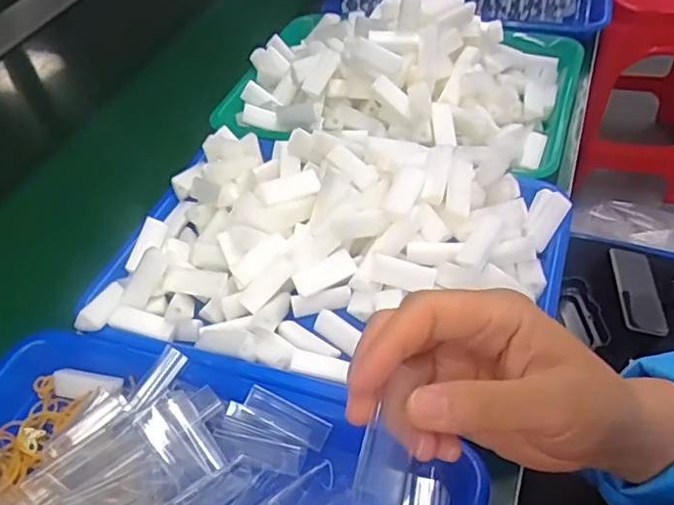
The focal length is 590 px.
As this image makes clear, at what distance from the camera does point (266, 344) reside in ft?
1.33

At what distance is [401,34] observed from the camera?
0.56 metres

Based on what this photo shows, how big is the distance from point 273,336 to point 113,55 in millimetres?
1546

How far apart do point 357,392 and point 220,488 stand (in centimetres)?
14.9

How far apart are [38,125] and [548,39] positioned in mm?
1225

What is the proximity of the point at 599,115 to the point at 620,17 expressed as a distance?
0.728ft

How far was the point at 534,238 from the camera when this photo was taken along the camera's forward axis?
1.443ft

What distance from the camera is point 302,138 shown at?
508 mm

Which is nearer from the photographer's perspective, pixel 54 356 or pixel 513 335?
pixel 513 335

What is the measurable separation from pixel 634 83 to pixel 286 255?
1.78 m

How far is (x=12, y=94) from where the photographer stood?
1.41m

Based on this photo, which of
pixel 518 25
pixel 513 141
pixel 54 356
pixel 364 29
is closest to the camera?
pixel 54 356

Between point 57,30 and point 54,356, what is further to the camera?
point 57,30

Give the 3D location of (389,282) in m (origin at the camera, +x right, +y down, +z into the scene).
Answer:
(0.037, 0.023, 0.421)

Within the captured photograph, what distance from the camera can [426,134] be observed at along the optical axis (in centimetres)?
51.6

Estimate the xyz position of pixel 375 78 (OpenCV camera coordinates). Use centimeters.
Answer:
(3.3, -15.0, 54.4)

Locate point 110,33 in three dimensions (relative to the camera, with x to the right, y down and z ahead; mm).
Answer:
(-616, -581, 1672)

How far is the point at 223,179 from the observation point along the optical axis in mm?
511

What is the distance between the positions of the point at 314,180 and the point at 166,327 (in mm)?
163

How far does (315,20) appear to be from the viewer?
2.436 ft

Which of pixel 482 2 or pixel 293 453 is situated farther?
pixel 482 2

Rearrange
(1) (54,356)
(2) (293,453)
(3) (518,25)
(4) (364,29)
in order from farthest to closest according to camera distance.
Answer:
(3) (518,25)
(4) (364,29)
(1) (54,356)
(2) (293,453)

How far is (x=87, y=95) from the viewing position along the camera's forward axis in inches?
68.50
